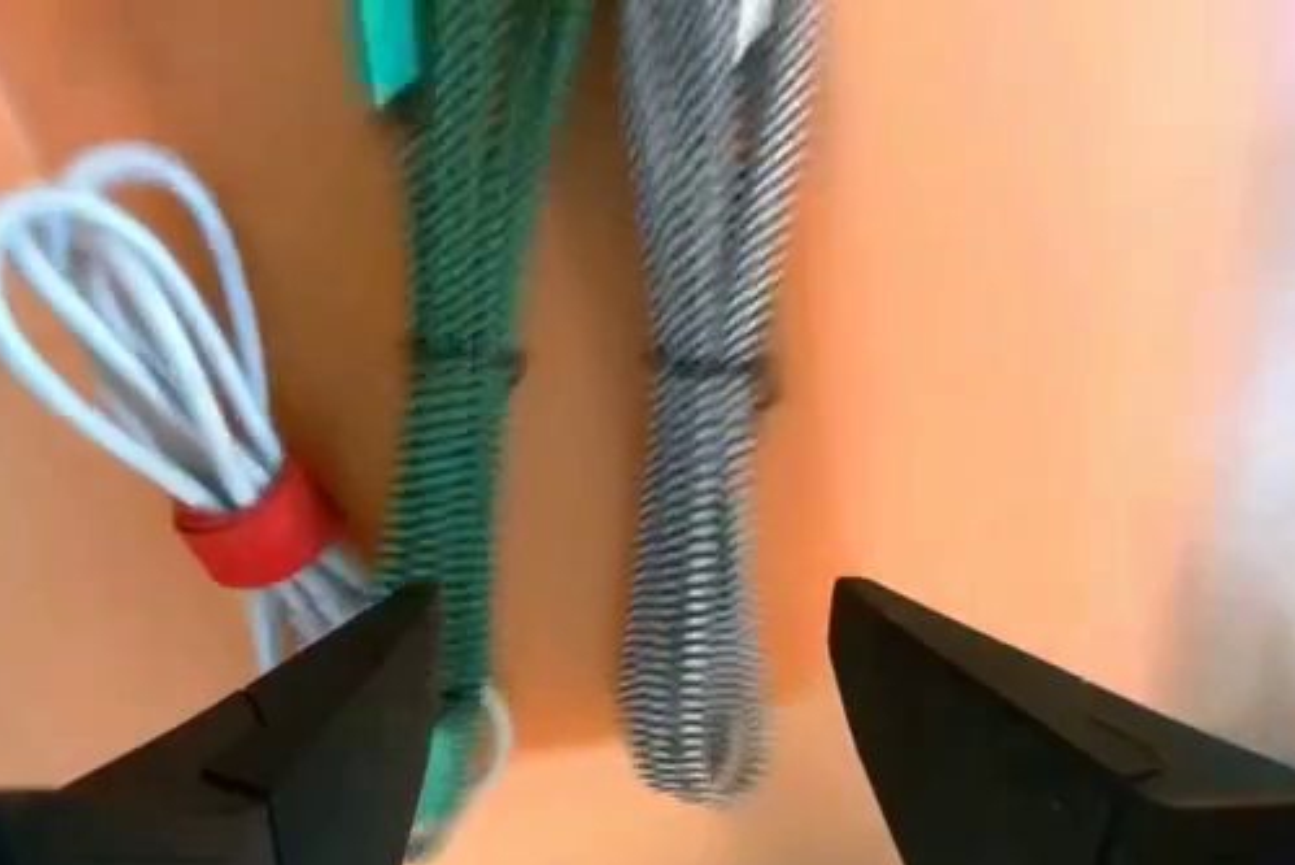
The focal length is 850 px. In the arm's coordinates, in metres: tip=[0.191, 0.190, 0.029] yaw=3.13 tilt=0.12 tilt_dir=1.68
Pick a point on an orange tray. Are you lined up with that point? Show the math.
Orange tray: pixel (992, 313)
Spot straight below the gripper: (633, 522)
Error right in the picture ≈ 0.058 m
Error up in the picture ≈ 0.028 m
Picture right, in the arm's axes = (cos(yaw), sin(yaw)) = (cos(3.13), sin(3.13)) = (-1.000, 0.012)
Picture up, in the arm's axes = (-sin(yaw), cos(yaw)) = (-0.012, -1.000)
Move = error right × picture right + error up × picture up = 0.058 × (-1.000, 0.012) + 0.028 × (-0.012, -1.000) = (-0.058, -0.027) m
New position = tip + move = (0.191, 0.190) + (-0.058, -0.027) = (0.133, 0.163) m
Distance to move = √((-0.058)² + (-0.027)²) = 0.064 m
Lined up (within 0.02 m)? 0.064 ≥ 0.02, so no
